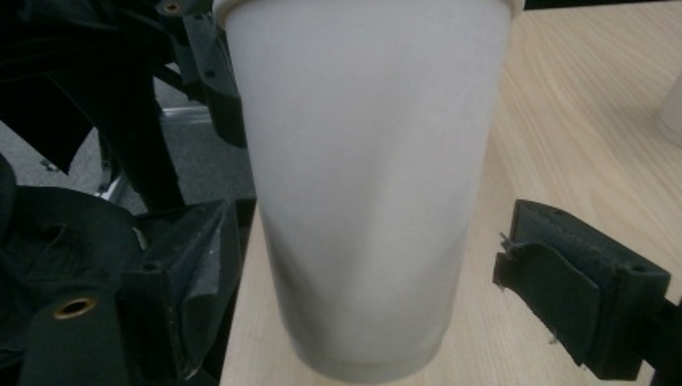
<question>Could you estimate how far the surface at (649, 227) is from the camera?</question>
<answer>0.22 m</answer>
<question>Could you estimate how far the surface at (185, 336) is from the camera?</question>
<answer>0.07 m</answer>
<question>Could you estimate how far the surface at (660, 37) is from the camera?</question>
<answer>0.35 m</answer>
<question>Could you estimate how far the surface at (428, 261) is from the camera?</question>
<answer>0.09 m</answer>
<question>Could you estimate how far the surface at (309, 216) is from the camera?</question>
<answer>0.09 m</answer>
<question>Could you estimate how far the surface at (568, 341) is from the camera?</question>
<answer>0.08 m</answer>
